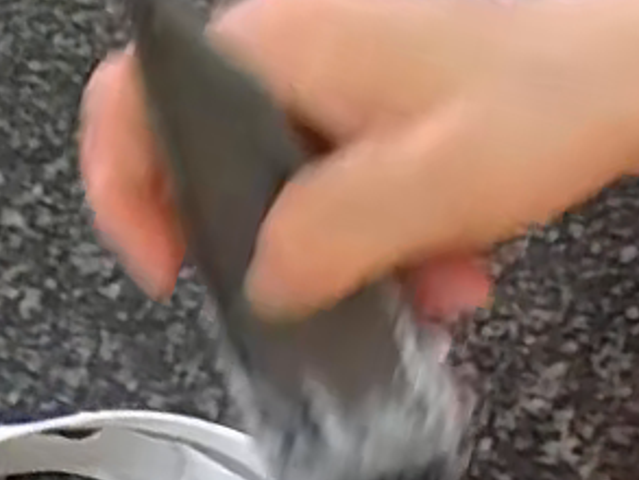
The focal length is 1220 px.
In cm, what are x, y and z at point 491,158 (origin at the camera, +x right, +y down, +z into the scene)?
(3.3, -1.6, 23.5)

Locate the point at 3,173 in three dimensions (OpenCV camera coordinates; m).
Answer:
(-0.107, -0.023, 0.413)

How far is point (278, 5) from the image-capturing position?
0.25 metres

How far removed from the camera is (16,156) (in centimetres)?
41.6

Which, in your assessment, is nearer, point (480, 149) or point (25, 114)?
point (480, 149)

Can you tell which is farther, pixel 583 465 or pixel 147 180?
pixel 583 465

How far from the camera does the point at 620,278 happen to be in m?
0.39

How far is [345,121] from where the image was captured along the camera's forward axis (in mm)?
239

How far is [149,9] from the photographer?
229mm

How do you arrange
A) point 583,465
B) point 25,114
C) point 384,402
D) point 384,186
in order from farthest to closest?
1. point 25,114
2. point 583,465
3. point 384,402
4. point 384,186

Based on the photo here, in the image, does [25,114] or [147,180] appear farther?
[25,114]

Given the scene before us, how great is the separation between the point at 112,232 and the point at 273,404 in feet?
0.18

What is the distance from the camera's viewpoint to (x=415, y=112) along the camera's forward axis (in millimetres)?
235

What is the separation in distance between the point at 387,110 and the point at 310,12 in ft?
0.09

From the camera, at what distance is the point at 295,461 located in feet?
0.90

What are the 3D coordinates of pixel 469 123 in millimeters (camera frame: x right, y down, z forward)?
(29, -22, 233)

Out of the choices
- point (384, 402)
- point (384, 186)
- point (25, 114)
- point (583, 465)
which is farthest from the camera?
point (25, 114)

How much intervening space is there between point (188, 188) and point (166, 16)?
0.119 feet

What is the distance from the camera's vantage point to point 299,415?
27.0cm

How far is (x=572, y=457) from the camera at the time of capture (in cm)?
36.9

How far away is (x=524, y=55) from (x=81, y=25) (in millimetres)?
240
